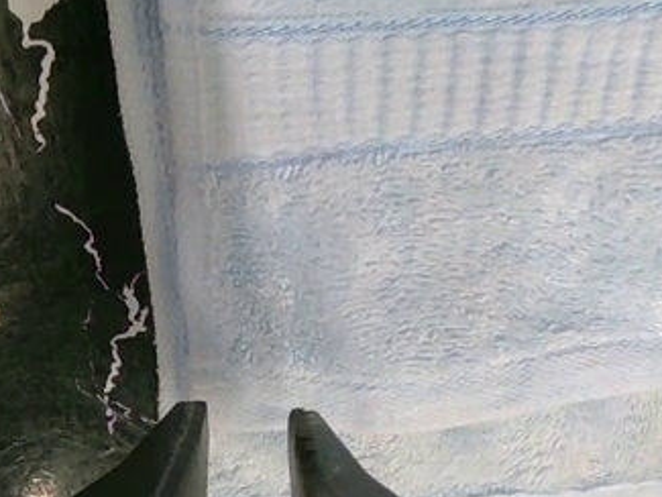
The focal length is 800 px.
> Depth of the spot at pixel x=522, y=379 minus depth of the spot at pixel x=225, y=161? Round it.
5 centimetres
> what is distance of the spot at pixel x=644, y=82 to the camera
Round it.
15 centimetres
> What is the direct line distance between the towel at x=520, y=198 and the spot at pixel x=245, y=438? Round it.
7 centimetres
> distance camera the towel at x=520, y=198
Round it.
16 centimetres
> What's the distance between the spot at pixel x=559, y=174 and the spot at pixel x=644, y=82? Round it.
2 centimetres
